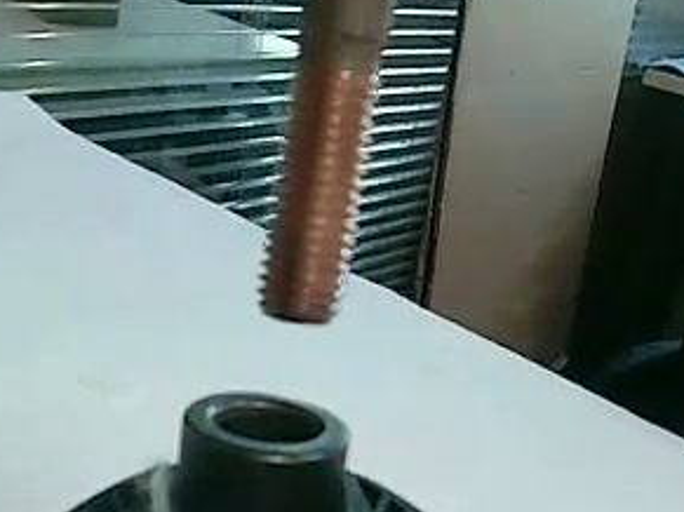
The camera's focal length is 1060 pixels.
Depth of the spot at pixel (12, 393) from the viewer in inches? Number only.
Answer:
16.4
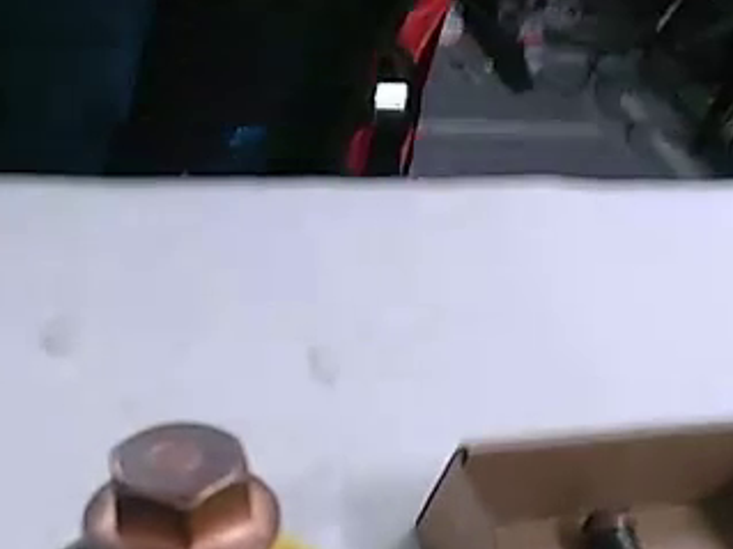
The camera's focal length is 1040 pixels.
Depth of the spot at pixel (189, 47) from the viewer in inches? Number only.
Answer:
29.5
